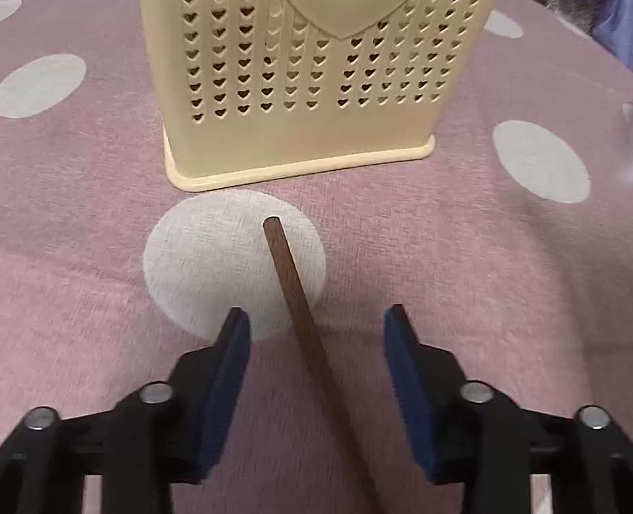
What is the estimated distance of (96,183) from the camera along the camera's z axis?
0.167 metres

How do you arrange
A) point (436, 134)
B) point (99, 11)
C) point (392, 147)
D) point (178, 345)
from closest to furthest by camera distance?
point (178, 345)
point (392, 147)
point (436, 134)
point (99, 11)

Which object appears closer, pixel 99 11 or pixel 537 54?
pixel 99 11

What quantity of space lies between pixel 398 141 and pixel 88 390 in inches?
6.72

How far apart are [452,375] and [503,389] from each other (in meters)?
0.070

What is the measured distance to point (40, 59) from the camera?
0.215 metres

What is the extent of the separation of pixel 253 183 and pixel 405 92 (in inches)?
3.06

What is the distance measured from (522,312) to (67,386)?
0.182m

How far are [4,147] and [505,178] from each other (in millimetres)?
278

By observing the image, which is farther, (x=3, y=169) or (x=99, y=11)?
(x=99, y=11)

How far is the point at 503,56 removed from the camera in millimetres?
281

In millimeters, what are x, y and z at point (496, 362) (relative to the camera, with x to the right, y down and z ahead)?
(70, 43, 146)

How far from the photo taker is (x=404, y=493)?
11.8 centimetres

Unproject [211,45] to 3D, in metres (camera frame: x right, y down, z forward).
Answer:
(-0.034, -0.067, 0.115)

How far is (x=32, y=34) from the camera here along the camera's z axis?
233mm

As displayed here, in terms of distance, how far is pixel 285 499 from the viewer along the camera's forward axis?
11.4 cm

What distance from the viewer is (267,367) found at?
13.7 centimetres

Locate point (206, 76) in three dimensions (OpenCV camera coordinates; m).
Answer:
(-0.038, -0.061, 0.126)

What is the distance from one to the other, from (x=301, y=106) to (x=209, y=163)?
1.80 inches

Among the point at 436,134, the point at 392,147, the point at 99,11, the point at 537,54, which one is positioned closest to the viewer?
the point at 392,147

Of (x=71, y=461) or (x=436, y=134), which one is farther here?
(x=436, y=134)

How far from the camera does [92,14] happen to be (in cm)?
25.0

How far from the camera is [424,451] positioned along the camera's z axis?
0.247ft
